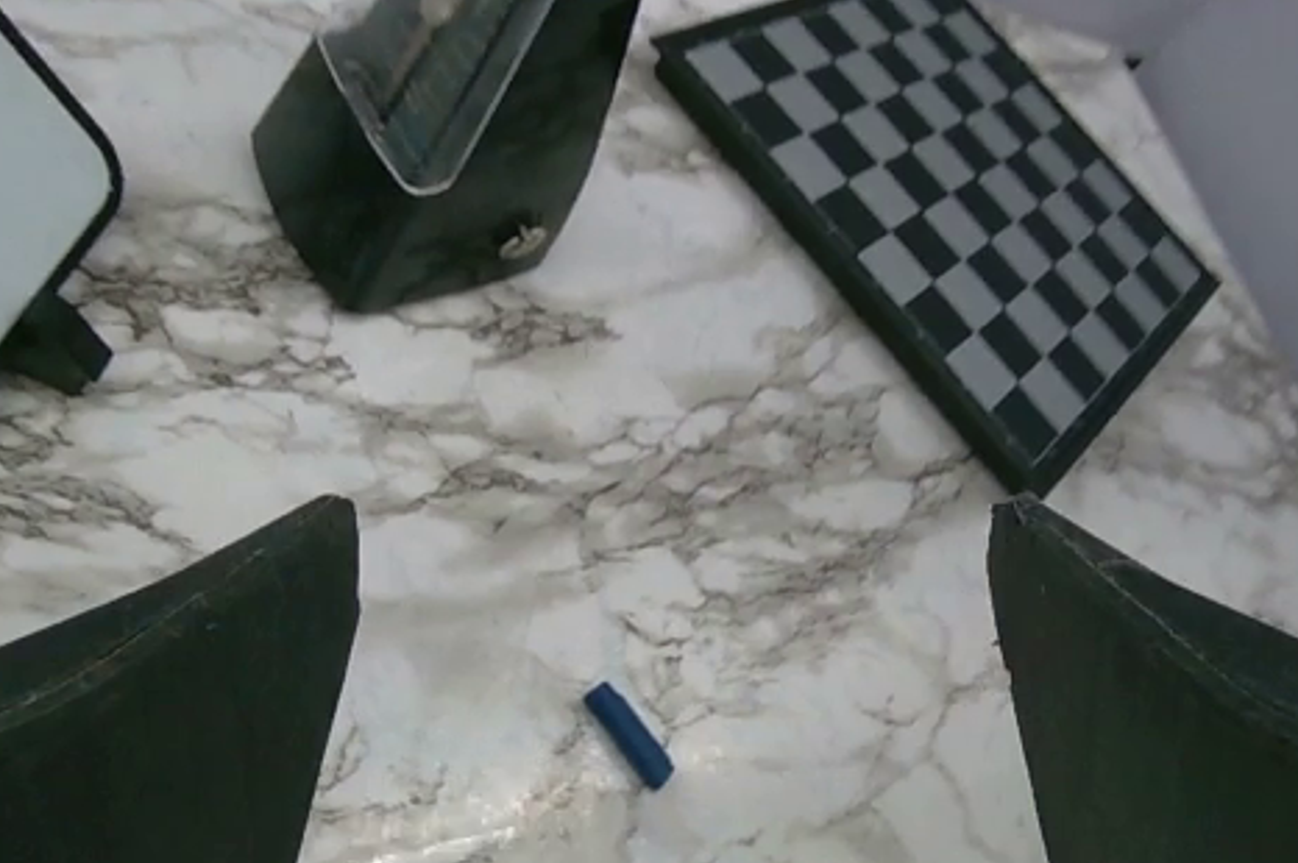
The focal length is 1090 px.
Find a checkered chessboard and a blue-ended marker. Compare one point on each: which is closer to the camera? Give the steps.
Checkered chessboard: pixel (917, 160), depth ≈ 64.7 cm
Blue-ended marker: pixel (608, 705), depth ≈ 39.3 cm
Depths: 39.3 < 64.7
Closer to the camera: blue-ended marker
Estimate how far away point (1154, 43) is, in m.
0.949
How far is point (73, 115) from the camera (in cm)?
36.2
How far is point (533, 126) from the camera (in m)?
0.396
